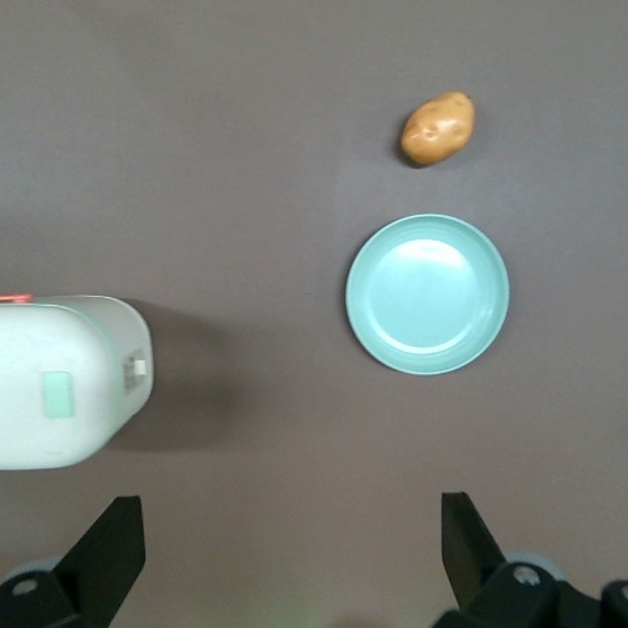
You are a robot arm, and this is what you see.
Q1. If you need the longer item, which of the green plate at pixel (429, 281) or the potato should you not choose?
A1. The potato

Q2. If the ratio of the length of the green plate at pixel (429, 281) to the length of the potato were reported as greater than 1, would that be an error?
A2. No

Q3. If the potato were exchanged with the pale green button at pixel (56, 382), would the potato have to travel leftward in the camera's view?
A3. Yes

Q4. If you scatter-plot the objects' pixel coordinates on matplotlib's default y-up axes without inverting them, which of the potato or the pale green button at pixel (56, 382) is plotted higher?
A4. The pale green button

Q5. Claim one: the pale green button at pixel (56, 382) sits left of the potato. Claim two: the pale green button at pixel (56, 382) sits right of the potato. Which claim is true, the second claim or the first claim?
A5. The first claim

